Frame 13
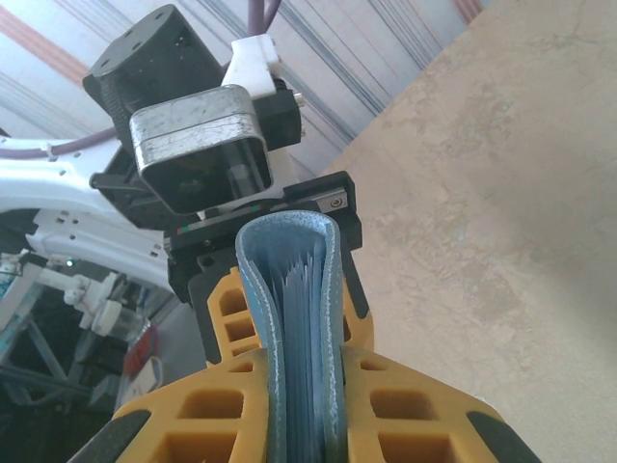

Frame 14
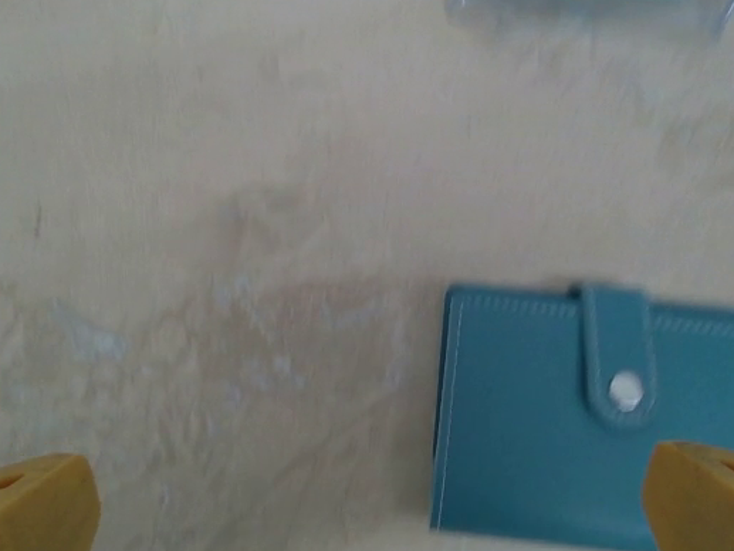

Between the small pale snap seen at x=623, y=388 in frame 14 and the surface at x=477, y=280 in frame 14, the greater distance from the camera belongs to the surface at x=477, y=280 in frame 14.
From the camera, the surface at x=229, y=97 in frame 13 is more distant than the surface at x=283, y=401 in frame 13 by 2 in.
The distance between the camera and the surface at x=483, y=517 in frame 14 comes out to 6 in.
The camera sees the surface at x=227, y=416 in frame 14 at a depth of 7 in.
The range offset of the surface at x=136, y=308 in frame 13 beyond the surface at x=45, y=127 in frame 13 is 16 in.
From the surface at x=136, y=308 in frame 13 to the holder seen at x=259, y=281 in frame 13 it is 42 in.
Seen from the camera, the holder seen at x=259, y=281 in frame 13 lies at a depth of 4 in.
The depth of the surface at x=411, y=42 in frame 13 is 26 in.
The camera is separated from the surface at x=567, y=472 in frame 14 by 6 in.
